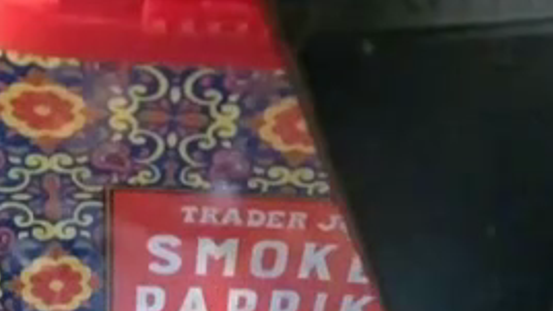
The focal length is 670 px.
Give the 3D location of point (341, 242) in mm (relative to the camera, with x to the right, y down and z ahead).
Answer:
(6, 8, 63)

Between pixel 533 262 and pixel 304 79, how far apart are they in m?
0.031

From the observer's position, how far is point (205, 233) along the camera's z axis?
0.196 ft

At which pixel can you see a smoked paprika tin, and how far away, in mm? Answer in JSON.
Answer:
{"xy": [203, 258], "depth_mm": 61}

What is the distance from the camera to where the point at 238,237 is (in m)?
0.061

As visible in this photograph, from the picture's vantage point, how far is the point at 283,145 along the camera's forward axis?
0.183ft

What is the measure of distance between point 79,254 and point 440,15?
0.038 metres

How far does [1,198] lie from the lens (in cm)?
5.5

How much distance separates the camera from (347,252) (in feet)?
0.210

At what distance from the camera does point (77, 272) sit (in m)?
0.061

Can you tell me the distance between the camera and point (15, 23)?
0.046 meters

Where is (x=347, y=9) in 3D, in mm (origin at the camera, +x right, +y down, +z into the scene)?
(4, -8, 39)

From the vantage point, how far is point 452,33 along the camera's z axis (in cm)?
4.1
